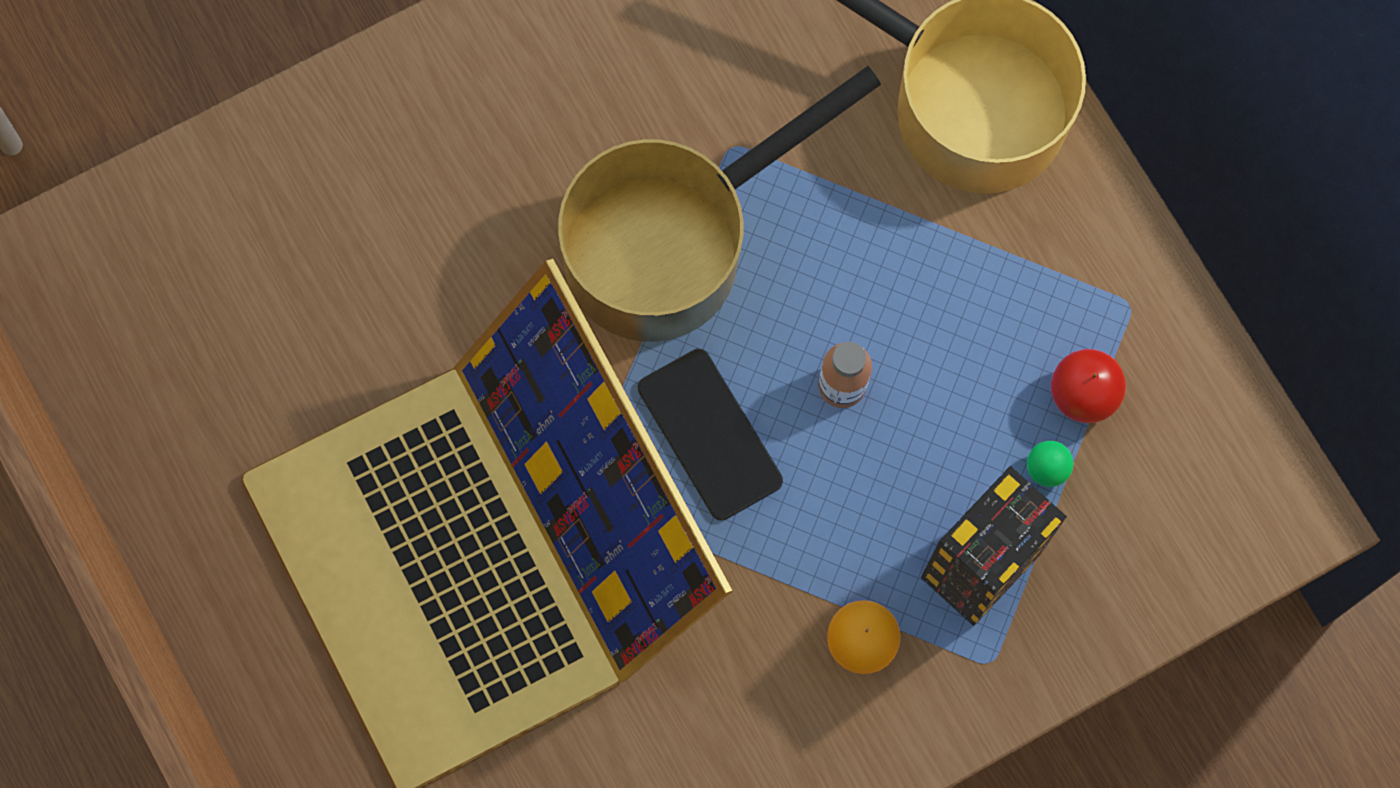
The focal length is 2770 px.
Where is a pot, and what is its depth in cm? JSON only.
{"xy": [669, 225], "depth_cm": 263.4}
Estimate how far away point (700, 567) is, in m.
2.372
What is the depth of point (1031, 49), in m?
2.686
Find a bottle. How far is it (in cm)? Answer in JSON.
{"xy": [845, 375], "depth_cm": 251.4}
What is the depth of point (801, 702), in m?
2.523
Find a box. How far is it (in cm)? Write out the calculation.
Location: (992, 545)
Opposite edges: (961, 517), (1022, 573)
Apparent size = √((1022 − 961)² + (573 − 517)²) = 83 px
Real size ≈ 7.1 cm
Distance = focal length × real size ÷ apparent size = 2770 × 7.1 ÷ 83 = 237.0 cm
